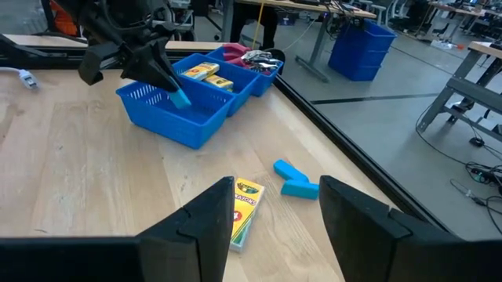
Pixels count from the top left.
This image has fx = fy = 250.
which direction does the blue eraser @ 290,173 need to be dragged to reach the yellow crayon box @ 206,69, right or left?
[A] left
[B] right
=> A
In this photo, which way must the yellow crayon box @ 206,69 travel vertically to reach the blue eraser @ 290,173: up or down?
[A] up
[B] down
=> B
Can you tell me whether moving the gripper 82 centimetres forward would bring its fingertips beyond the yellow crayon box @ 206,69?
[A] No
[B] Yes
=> B
